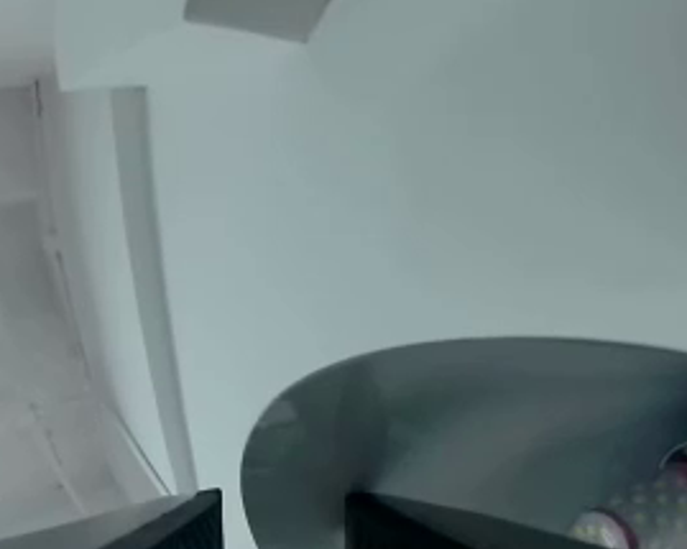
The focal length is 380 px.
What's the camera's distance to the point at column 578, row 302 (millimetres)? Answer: Close to 259 millimetres.
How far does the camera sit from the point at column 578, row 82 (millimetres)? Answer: Roughly 227 millimetres.
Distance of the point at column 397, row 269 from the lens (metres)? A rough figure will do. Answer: It's 0.36 metres away.
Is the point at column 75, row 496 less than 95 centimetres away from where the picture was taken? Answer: No
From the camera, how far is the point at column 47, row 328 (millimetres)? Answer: Its depth is about 1429 millimetres.
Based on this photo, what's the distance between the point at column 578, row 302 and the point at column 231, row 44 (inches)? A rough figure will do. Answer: That's roughly 15 inches.
